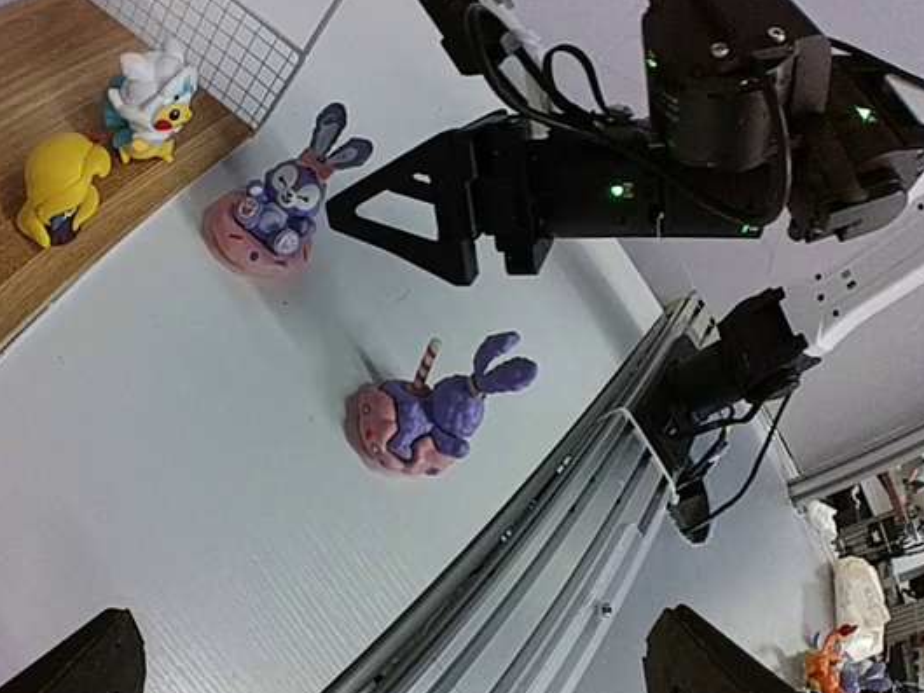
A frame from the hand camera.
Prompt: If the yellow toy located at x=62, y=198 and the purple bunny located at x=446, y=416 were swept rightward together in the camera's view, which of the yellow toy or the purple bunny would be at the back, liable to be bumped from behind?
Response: the yellow toy

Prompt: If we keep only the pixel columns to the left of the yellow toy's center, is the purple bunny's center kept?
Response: no

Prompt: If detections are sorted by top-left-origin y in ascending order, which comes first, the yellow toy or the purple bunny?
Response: the yellow toy

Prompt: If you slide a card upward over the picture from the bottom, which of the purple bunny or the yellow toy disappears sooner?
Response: the purple bunny

